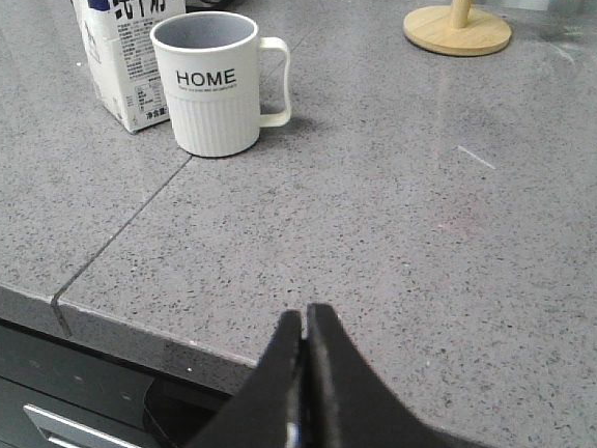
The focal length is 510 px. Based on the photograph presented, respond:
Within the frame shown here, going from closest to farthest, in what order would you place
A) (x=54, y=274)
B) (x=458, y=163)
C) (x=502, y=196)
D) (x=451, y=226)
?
1. (x=54, y=274)
2. (x=451, y=226)
3. (x=502, y=196)
4. (x=458, y=163)

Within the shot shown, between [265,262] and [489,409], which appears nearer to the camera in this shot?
[489,409]

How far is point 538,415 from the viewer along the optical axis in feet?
0.851

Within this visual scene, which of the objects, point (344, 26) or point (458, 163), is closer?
point (458, 163)

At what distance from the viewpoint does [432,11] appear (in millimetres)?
648

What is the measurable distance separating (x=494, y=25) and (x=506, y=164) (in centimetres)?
28.3

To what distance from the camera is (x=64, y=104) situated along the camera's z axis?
50.9 cm

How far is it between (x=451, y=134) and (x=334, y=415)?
1.366 ft

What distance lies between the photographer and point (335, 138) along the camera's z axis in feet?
1.483

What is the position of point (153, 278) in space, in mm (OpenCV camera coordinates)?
(-93, 35, 331)

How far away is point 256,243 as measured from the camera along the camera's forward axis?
1.161ft

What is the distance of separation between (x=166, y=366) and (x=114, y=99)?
25.5 cm

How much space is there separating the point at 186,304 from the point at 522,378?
0.194 meters

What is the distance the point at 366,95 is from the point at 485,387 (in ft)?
1.059

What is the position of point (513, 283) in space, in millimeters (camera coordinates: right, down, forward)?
(135, 37, 323)

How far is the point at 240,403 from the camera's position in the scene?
0.078m

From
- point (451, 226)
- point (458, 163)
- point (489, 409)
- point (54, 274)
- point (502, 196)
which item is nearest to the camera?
point (489, 409)

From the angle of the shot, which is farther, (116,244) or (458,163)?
(458,163)

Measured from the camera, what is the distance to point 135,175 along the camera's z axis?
41.6 centimetres

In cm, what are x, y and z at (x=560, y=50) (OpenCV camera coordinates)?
(30.0, -19.9, 58.4)

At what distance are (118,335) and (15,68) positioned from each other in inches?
16.08

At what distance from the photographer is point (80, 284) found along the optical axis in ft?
1.077

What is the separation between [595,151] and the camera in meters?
0.430
